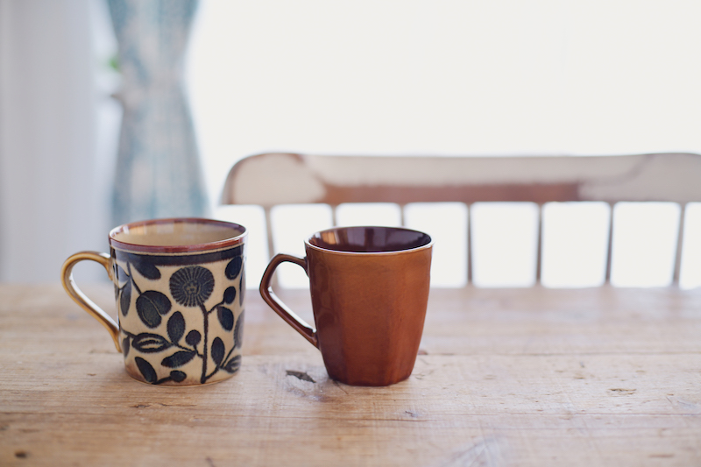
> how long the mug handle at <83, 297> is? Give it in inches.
2.7 inches.
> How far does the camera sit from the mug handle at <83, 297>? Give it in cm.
51.5 centimetres.
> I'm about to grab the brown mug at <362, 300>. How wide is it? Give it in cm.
9.3 centimetres.
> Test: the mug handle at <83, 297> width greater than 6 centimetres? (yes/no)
No.
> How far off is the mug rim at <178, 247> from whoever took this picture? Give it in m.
0.469 metres.
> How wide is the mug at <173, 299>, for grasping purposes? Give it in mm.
92 millimetres.
